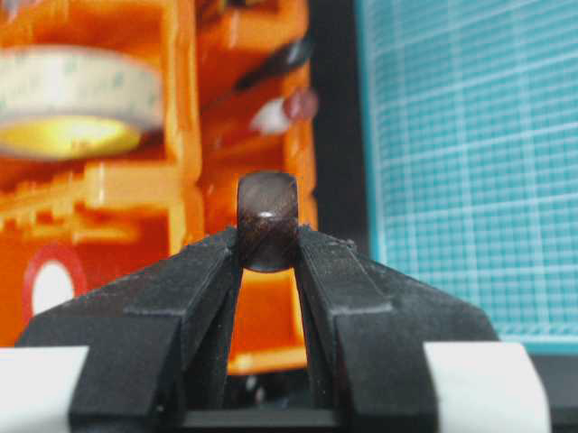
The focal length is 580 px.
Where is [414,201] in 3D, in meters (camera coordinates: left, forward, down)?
(-0.117, 0.495, -0.010)

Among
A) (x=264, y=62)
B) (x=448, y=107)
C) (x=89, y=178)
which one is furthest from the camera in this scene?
(x=448, y=107)

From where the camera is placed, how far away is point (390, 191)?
511mm

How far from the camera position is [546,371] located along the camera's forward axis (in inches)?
16.55

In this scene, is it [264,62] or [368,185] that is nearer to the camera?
[264,62]

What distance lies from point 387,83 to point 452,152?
0.303 feet

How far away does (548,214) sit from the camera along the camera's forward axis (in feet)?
1.39

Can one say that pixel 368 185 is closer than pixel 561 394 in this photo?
No

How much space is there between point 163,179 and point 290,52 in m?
0.12

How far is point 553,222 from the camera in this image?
420mm

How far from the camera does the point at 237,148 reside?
44.0 cm

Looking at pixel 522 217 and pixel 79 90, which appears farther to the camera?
pixel 522 217

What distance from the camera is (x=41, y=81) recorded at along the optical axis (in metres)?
0.28

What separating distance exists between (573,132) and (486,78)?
81 millimetres

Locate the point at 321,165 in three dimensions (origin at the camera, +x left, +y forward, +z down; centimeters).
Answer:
(-4.2, 56.1, -4.6)

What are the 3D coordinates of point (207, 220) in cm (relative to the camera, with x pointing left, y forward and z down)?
(4.7, 38.4, 0.5)

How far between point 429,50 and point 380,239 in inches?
6.68

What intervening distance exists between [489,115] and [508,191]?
0.209ft

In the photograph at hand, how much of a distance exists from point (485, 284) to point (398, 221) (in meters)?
0.09

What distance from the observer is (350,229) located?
535 mm

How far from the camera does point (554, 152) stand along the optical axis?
1.384ft

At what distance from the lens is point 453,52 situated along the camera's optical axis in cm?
47.8

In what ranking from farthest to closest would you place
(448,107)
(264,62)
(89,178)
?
(448,107) > (264,62) > (89,178)
